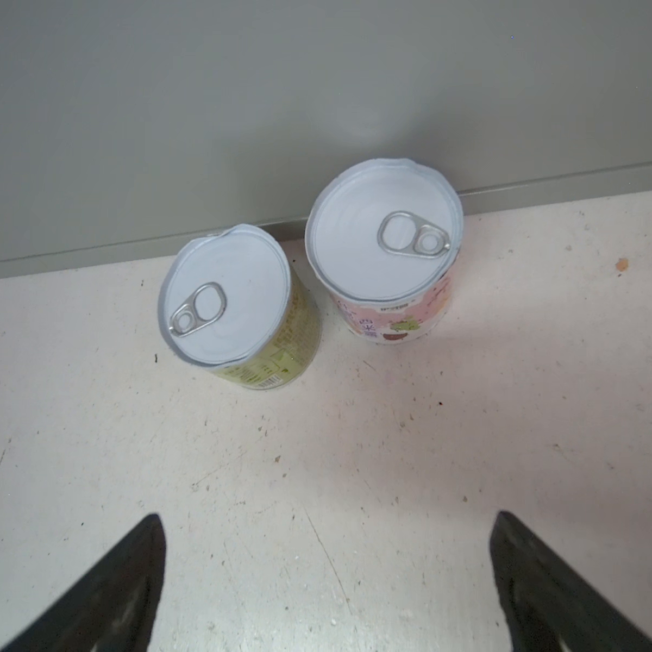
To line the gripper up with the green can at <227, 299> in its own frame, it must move 0.014 meters up.
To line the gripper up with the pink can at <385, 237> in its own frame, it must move 0.044 meters up.
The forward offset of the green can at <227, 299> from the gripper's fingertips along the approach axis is 0.112 meters.
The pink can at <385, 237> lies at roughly 0.175 meters from the camera.
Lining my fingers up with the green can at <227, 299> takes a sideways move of 0.046 meters left.
